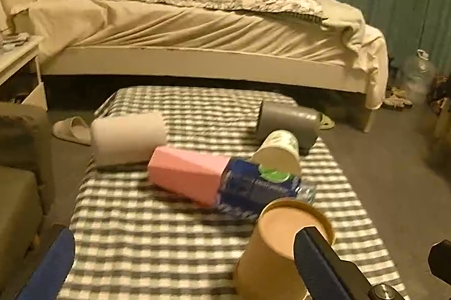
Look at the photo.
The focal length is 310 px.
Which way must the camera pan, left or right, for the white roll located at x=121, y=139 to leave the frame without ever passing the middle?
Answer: Right
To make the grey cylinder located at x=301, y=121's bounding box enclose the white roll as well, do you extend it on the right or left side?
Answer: Left
